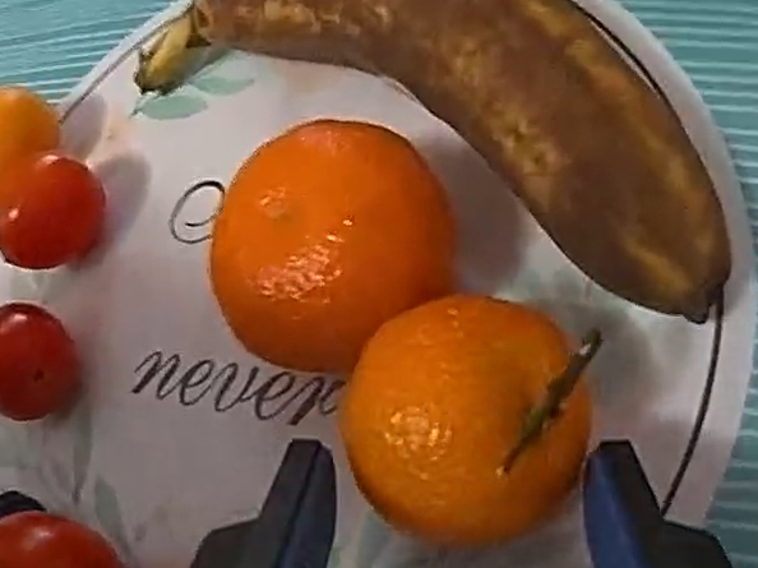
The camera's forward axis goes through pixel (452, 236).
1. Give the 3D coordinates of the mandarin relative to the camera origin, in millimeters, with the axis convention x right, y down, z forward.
(1, 23, 108)
